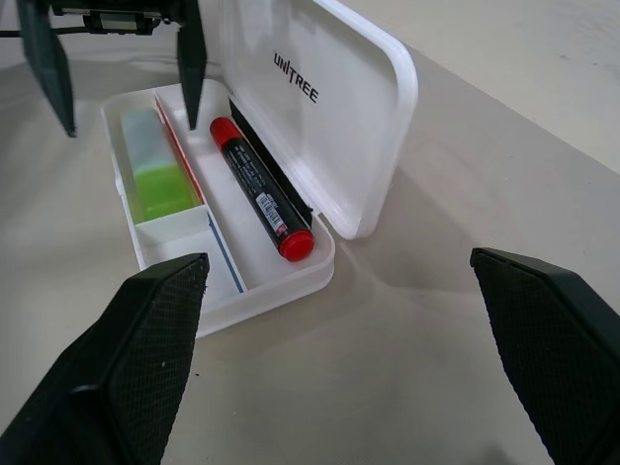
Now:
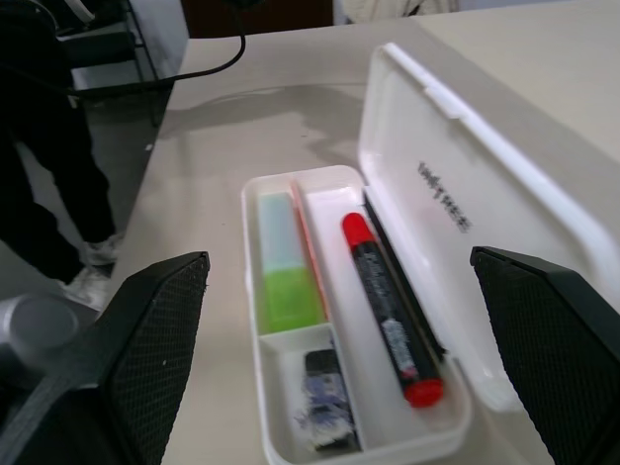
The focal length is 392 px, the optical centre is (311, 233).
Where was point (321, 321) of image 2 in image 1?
[197, 204]
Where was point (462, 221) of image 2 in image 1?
[311, 93]
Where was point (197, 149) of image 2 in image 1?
hidden
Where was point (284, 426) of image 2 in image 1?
hidden
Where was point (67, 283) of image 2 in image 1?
out of view
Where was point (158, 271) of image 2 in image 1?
on the gripper
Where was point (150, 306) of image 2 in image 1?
on the gripper
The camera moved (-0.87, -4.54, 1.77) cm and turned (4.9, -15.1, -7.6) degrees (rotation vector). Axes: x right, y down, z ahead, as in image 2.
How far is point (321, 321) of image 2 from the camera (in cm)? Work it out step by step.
In image 1: (197, 204)
Lens distortion: small
Without the rotation = (197, 204) rotated by (-4.9, 15.1, 7.6) degrees = (306, 231)
Disparity in y = 231 − 321 = -90 px
Pixels from centre = 231 − 233 = -2 px
Depth = (focal length × move down − pixels from centre × move ahead) ÷ disparity = (392 × (-4.54) − (-2) × 1.77) ÷ (-90) = (-1779.68 − (-3.54)) ÷ (-90) = -1776.14 ÷ (-90) = 19.7 cm
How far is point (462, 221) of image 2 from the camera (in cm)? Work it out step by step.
In image 1: (311, 93)
Lens distortion: small
Without the rotation = (311, 93) rotated by (-4.9, 15.1, 7.6) degrees = (432, 133)
Disparity in y = 133 − 221 = -88 px
Pixels from centre = 133 − 233 = -100 px
Depth = (focal length × move down − pixels from centre × move ahead) ÷ disparity = (392 × (-4.54) − (-100) × 1.77) ÷ (-88) = (-1779.68 − (-177)) ÷ (-88) = -1602.68 ÷ (-88) = 18.2 cm
